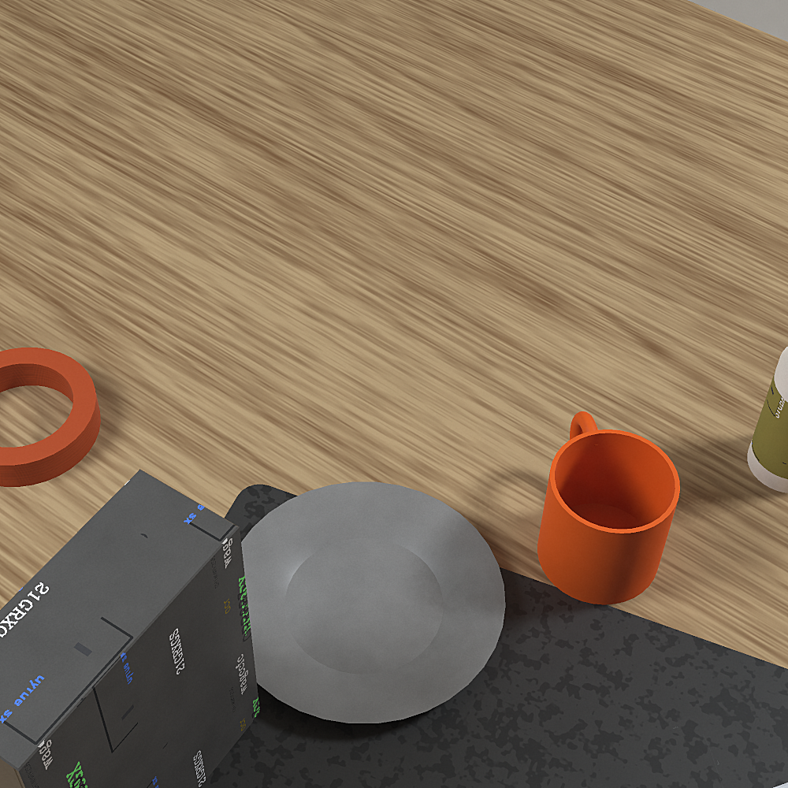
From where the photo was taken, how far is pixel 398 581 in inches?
35.76

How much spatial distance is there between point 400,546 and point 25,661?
0.328 metres

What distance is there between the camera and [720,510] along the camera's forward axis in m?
0.956

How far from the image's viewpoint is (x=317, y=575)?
91.0 cm

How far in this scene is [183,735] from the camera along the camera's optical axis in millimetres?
760

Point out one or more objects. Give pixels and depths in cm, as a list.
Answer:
- plate (369, 602): 89.8 cm

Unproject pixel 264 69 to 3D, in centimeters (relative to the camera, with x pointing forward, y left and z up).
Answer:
(126.3, 11.6, 29.1)

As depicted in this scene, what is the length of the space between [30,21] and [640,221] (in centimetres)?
59.6

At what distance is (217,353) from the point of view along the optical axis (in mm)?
1040

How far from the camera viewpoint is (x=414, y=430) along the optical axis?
99.6 centimetres

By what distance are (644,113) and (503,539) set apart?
476 millimetres

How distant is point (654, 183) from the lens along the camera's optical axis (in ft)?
3.847

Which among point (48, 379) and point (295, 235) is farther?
point (295, 235)

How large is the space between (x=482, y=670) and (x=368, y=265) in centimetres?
36.5

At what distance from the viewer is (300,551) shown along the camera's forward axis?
3.015 ft

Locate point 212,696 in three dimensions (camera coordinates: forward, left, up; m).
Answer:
(0.771, 0.100, -0.166)

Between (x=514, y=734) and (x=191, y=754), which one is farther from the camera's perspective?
(x=514, y=734)

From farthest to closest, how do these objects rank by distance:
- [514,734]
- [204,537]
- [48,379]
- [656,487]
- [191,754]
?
[48,379] > [656,487] > [514,734] > [191,754] > [204,537]
